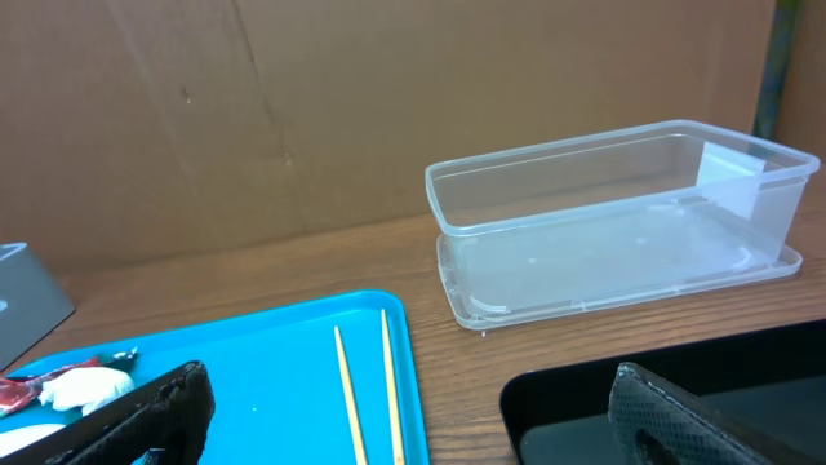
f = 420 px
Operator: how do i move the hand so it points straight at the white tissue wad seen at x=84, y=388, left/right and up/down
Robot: Needs 27.6cm left and 19.5cm down to point at the white tissue wad seen at x=84, y=388.
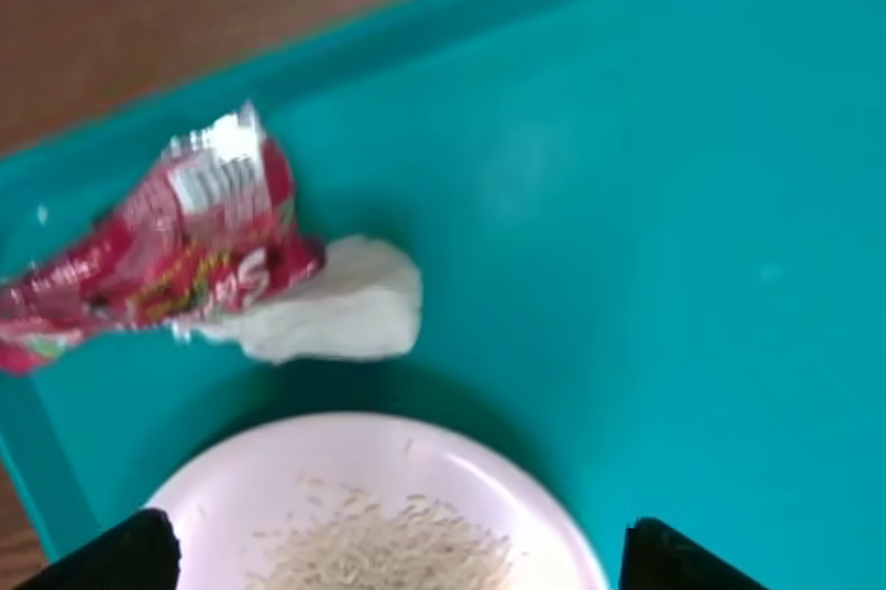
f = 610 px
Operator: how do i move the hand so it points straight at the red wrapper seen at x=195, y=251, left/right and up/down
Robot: Needs 6.5cm left and 0.9cm up to point at the red wrapper.
